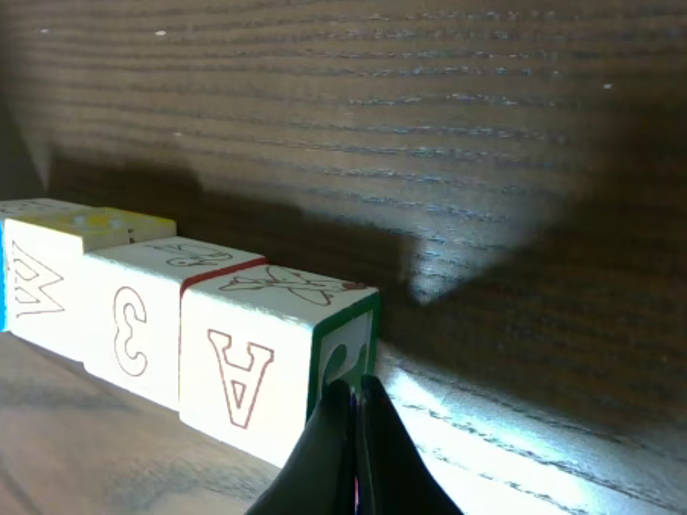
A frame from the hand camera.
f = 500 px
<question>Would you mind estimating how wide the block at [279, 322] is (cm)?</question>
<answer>A grasp on the block at [279, 322] requires a jaw opening of about 3.8 centimetres.</answer>
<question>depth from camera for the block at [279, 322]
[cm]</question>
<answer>The range from the camera to the block at [279, 322] is 8.5 centimetres.</answer>
